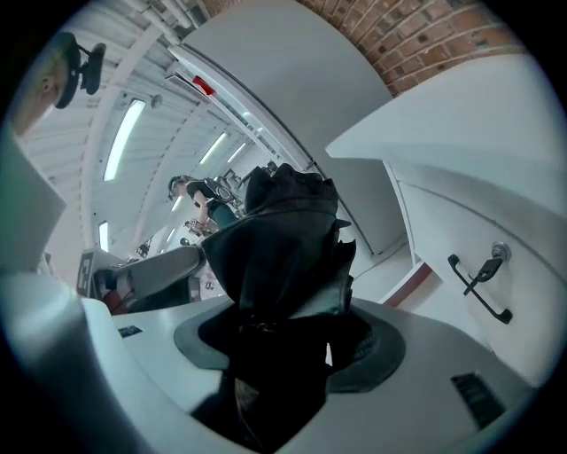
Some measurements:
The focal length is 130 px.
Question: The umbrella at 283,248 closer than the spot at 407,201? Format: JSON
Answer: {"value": true}

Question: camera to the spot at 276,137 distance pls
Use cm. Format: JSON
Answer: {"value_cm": 40.3}

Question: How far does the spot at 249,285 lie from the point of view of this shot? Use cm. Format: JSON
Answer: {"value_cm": 7.8}

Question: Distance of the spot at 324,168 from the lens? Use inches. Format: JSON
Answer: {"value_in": 18.3}

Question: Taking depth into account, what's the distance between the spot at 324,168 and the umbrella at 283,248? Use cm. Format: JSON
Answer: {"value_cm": 47.5}

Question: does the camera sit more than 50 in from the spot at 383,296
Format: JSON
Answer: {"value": false}

